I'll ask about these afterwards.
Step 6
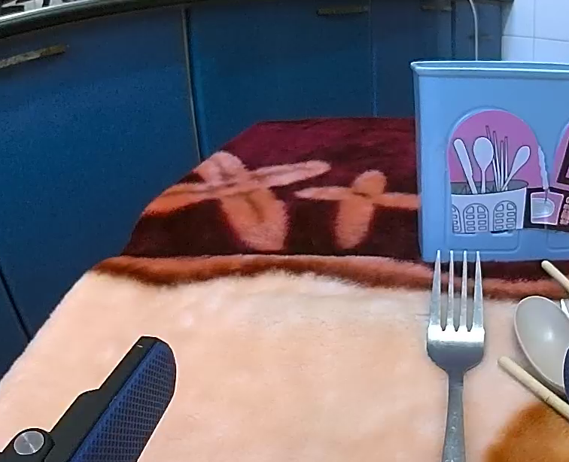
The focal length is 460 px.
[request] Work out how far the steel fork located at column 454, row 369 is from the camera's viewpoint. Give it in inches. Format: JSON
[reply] {"answer_in": 7}
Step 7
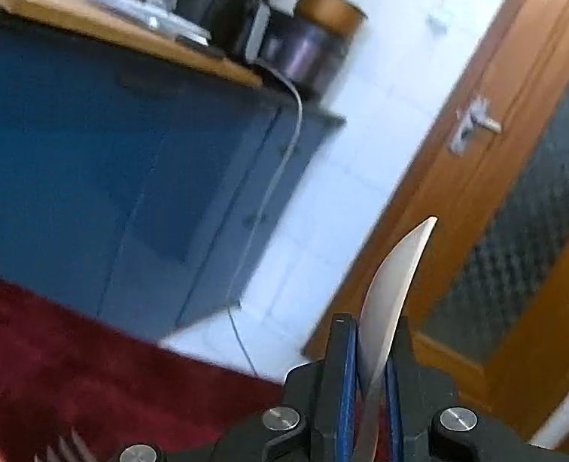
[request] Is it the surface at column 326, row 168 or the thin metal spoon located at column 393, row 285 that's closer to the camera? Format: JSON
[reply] {"answer": "thin metal spoon located at column 393, row 285"}
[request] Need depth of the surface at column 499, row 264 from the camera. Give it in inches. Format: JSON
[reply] {"answer_in": 50}
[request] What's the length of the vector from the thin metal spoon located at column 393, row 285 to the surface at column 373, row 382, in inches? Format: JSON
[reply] {"answer_in": 1}
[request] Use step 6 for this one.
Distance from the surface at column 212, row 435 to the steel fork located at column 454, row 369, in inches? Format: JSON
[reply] {"answer_in": 4}
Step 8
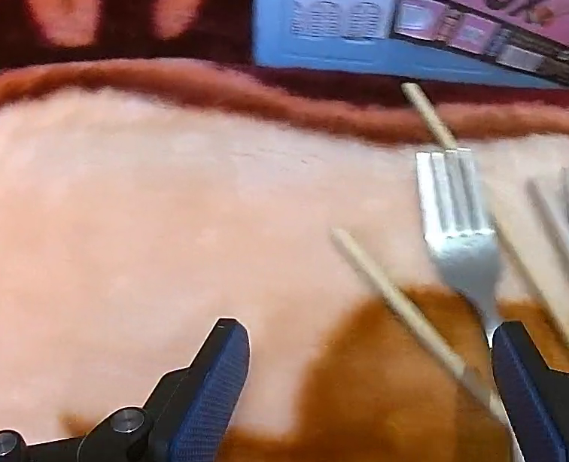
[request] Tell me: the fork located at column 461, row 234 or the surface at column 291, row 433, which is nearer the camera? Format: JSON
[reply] {"answer": "surface at column 291, row 433"}
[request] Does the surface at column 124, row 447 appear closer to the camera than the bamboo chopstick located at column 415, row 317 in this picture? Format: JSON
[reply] {"answer": true}
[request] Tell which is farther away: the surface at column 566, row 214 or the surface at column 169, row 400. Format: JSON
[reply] {"answer": "surface at column 566, row 214"}
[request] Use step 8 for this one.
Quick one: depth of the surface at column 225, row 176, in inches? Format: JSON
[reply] {"answer_in": 6}
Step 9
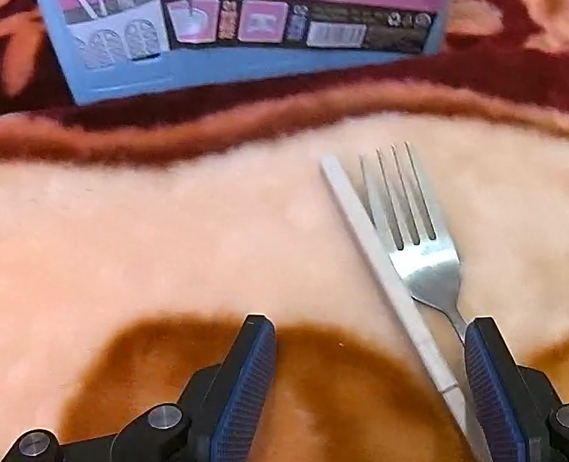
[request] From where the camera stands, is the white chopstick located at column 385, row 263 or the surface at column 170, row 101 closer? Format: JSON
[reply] {"answer": "white chopstick located at column 385, row 263"}
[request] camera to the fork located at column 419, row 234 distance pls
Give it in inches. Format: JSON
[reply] {"answer_in": 6}
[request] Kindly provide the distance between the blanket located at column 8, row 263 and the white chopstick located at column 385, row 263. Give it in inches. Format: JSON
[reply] {"answer_in": 5}
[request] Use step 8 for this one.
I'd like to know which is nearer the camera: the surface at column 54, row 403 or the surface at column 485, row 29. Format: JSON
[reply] {"answer": "surface at column 54, row 403"}
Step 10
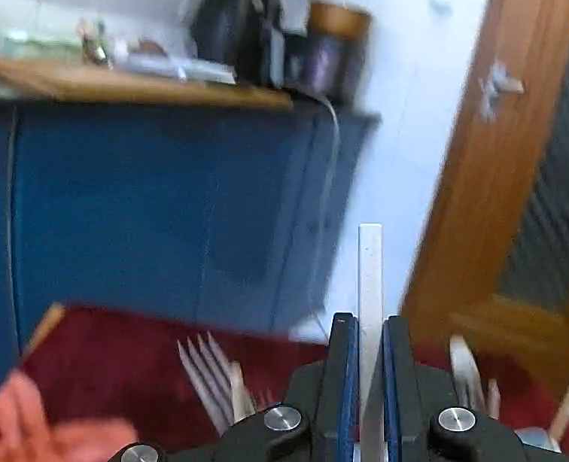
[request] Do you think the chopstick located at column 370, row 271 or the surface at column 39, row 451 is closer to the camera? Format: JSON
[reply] {"answer": "chopstick located at column 370, row 271"}
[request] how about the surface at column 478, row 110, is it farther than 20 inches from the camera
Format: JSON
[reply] {"answer": true}
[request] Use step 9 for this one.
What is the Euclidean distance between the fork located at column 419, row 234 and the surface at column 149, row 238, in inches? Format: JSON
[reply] {"answer_in": 3}
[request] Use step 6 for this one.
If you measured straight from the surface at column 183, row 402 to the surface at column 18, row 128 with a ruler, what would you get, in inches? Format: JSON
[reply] {"answer_in": 21}
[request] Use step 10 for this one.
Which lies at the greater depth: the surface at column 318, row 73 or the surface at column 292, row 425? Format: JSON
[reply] {"answer": "surface at column 318, row 73"}
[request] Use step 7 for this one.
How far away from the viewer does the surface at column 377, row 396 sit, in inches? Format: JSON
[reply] {"answer_in": 4}
